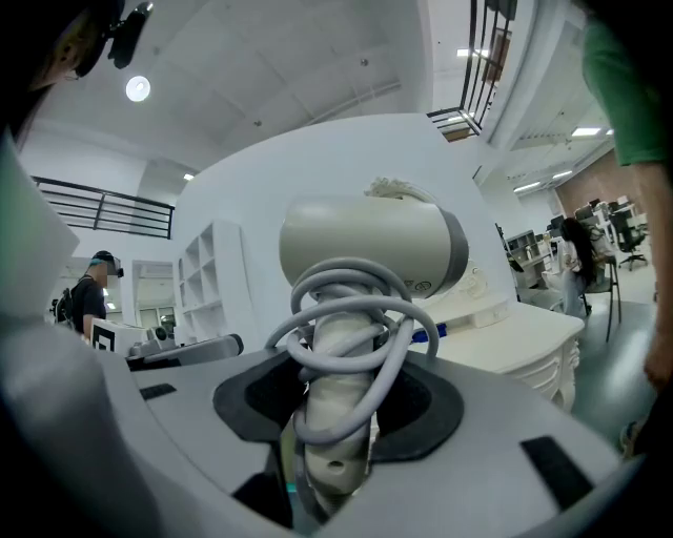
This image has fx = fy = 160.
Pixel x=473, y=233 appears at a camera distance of 24.9 inches.
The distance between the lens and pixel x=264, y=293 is 44.3 inches.
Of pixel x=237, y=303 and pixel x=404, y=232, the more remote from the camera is pixel x=237, y=303.
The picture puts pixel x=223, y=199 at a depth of 56.0 inches.
